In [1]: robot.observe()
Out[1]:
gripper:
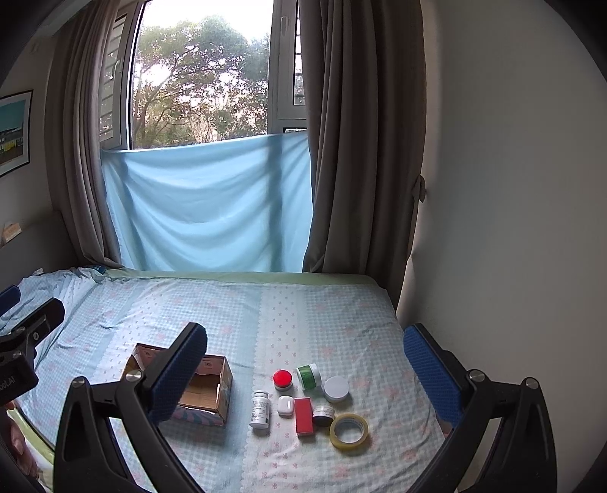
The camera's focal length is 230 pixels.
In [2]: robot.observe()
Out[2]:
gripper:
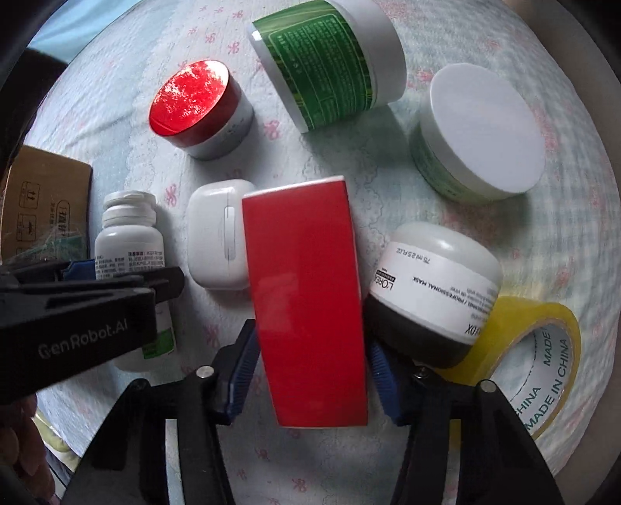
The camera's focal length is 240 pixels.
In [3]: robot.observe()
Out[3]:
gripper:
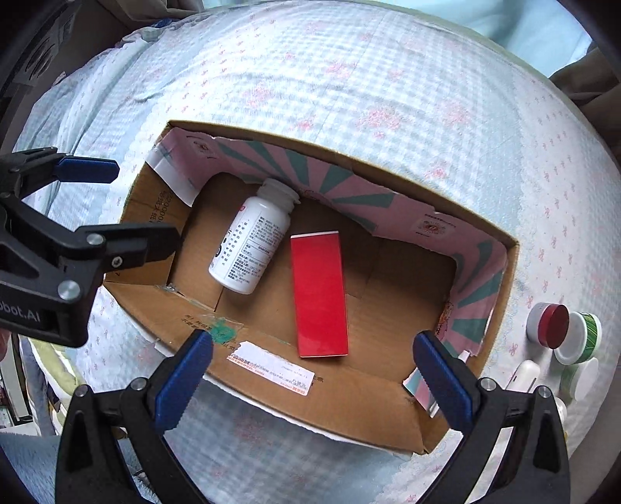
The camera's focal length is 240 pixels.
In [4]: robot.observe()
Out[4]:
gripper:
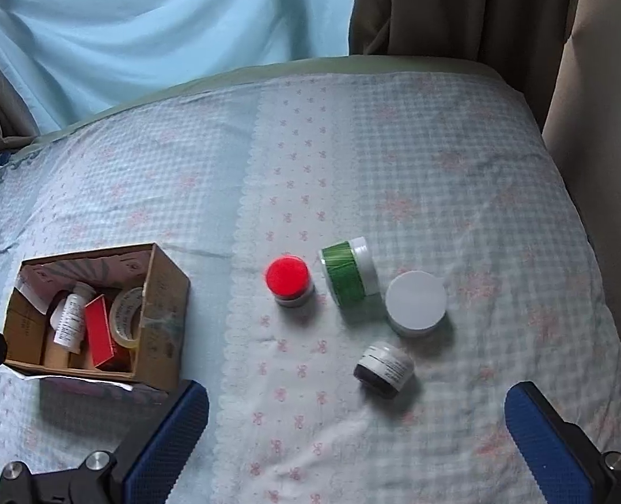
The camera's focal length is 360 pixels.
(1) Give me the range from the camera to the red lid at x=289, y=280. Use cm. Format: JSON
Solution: {"result_cm": 40.1}
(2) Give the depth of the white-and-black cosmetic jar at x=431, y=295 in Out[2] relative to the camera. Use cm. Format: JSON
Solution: {"result_cm": 7.4}
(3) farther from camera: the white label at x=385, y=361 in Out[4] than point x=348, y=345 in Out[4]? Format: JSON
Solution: {"result": false}
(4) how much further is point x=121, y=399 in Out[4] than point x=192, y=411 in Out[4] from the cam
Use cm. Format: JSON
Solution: {"result_cm": 29.5}
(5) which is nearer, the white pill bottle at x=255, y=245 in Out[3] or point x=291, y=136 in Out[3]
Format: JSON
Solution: {"result": "white pill bottle at x=255, y=245 in Out[3]"}
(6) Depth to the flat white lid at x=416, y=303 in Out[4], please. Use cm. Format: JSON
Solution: {"result_cm": 35.6}
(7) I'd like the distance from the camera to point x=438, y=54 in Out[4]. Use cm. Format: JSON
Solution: {"result_cm": 67.3}
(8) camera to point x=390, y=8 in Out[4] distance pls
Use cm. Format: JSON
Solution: {"result_cm": 59.5}
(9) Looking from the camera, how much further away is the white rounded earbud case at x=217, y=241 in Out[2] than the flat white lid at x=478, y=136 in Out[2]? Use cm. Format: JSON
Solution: {"result_cm": 3.8}
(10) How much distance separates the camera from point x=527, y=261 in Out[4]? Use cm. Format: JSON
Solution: {"result_cm": 38.6}
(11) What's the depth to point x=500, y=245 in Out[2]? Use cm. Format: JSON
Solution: {"result_cm": 10.1}
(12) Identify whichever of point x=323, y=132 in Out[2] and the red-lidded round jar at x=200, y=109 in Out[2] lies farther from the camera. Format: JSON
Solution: {"result": "point x=323, y=132 in Out[2]"}
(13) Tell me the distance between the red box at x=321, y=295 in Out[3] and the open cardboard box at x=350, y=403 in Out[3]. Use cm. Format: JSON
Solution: {"result_cm": 8.8}
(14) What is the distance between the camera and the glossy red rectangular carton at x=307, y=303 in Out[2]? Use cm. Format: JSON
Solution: {"result_cm": 9.2}
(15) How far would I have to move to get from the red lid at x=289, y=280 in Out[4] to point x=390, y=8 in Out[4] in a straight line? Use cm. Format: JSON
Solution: {"result_cm": 60.3}
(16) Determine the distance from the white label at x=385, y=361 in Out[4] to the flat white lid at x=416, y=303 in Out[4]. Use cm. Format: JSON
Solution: {"result_cm": 7.2}
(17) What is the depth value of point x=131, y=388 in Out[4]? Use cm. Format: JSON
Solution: {"result_cm": 32.1}
